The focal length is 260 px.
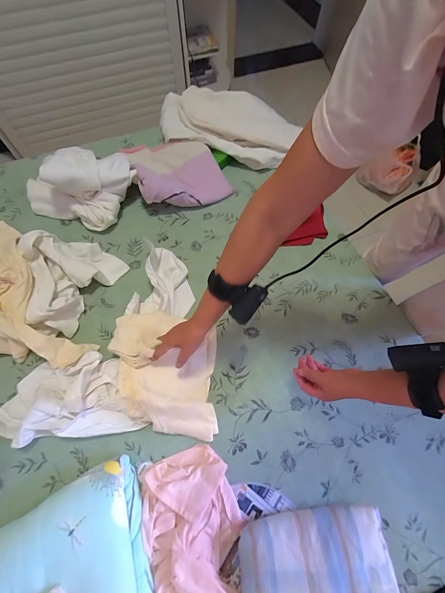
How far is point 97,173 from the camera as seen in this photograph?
0.739 metres

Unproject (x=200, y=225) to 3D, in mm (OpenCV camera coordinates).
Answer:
(-68, -223, 821)

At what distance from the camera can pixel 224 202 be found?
2.793 feet

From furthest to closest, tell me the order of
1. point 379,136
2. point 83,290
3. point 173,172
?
point 173,172
point 83,290
point 379,136

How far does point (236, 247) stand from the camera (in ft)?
1.272

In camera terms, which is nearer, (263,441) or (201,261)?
(263,441)

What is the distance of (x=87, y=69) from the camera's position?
129.7 cm

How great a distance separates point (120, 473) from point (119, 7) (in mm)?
1712

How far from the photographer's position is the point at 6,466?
0.550 m

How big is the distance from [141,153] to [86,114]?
90.3cm

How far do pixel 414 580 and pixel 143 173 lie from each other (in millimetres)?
1093

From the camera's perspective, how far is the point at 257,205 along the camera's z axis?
1.182ft

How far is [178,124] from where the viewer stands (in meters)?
0.922

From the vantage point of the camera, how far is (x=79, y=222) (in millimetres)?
799

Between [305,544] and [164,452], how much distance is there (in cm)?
31.0

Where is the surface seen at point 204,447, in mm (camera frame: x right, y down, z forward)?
(-39, 323, 562)

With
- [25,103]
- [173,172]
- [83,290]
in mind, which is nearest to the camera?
[83,290]

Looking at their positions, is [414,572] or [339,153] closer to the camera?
[339,153]

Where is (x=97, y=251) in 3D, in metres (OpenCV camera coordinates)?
(-0.354, -0.128, 0.744)

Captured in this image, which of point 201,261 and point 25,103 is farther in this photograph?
point 25,103

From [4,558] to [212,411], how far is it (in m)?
0.413

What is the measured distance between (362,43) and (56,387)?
739 millimetres

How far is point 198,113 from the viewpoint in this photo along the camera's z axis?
90.0 centimetres
